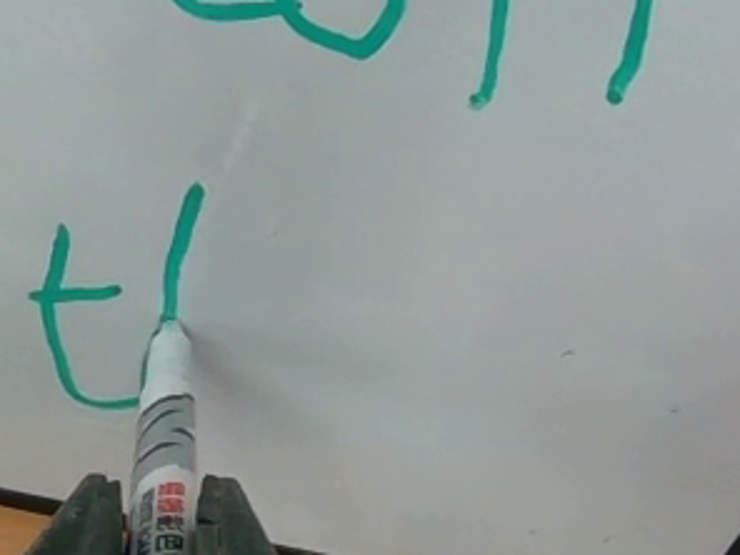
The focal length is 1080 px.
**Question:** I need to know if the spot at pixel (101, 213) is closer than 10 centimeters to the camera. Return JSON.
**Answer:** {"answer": false}

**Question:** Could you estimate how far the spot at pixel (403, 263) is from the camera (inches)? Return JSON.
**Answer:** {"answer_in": 8}

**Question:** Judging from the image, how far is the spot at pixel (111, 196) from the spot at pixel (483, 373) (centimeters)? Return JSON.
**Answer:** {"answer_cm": 8}

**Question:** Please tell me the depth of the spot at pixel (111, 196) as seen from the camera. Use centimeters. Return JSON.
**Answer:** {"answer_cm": 19}

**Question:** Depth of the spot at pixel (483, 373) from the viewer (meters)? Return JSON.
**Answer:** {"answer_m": 0.21}

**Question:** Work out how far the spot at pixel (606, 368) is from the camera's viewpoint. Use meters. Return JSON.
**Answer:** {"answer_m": 0.21}

